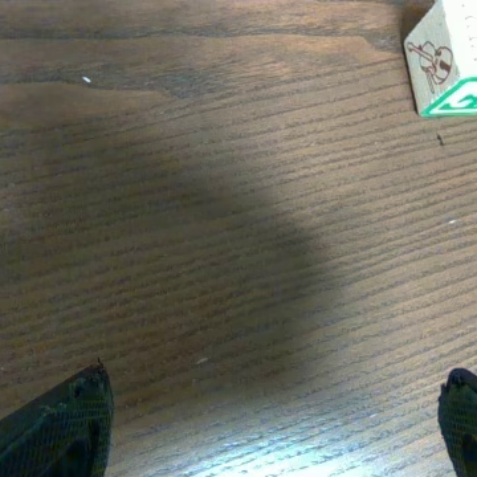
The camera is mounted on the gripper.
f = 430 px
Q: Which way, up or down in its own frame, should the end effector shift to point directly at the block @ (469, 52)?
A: up
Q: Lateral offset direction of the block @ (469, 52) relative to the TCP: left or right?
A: right
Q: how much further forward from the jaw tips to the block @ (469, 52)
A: 7.8 cm
